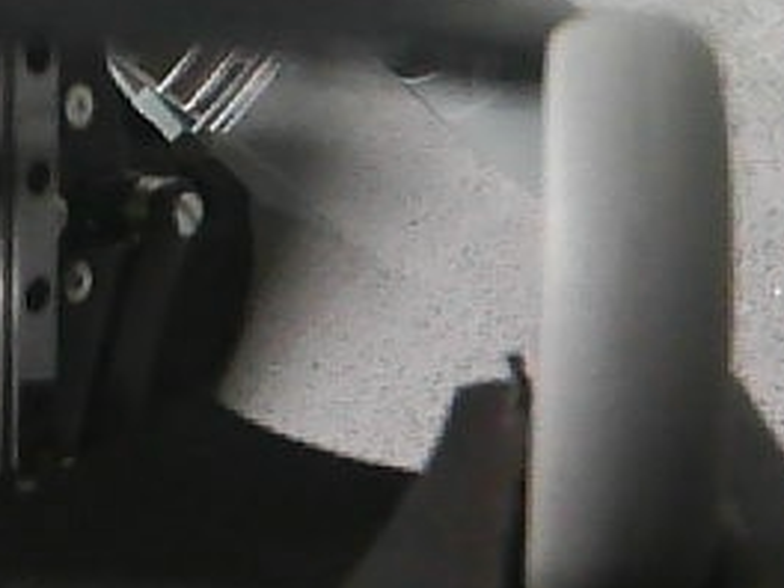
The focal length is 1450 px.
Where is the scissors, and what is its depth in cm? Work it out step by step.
Pixel: (628, 304)
Opposite edges: (541, 316), (728, 326)
Size in pixels = sqrt((728 - 541)**2 + (326 - 316)**2) = 187 px
Real size ~ 1.1 cm
Distance = focal length * real size / size in pixels = 1450 * 1.1 / 187 = 8.5 cm
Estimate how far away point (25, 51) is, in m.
0.18
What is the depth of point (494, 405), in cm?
10.8
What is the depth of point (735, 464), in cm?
9.6
